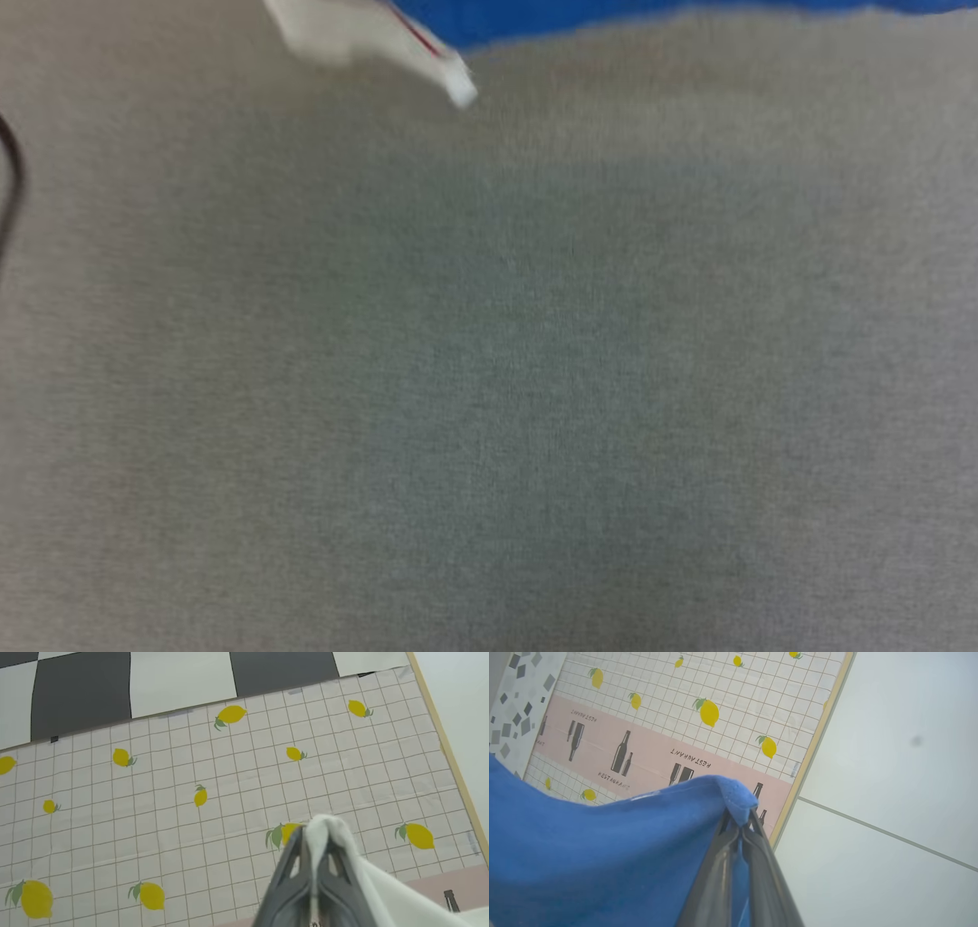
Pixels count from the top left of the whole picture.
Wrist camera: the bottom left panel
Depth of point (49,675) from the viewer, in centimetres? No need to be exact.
78 centimetres

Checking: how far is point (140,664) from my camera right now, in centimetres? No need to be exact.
75 centimetres

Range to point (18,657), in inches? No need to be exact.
31 inches

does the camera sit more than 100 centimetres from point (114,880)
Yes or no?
no

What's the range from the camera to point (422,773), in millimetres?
553 millimetres

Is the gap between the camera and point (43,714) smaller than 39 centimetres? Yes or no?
no

